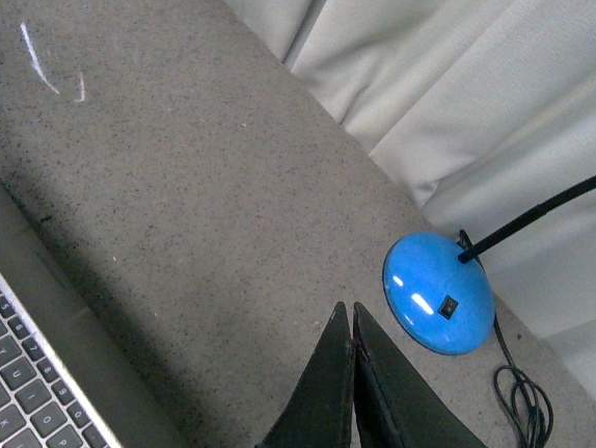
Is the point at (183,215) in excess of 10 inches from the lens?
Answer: Yep
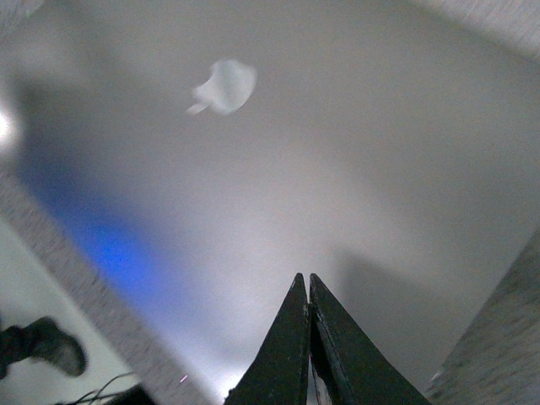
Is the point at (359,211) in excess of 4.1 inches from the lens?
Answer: Yep
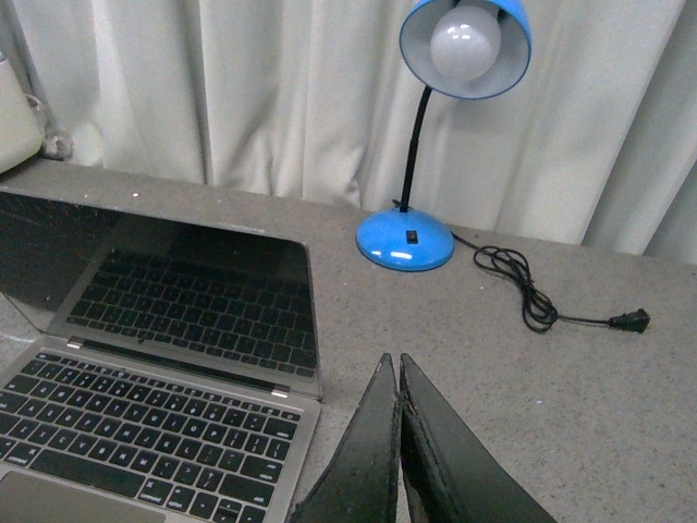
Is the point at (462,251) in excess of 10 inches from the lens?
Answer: Yep
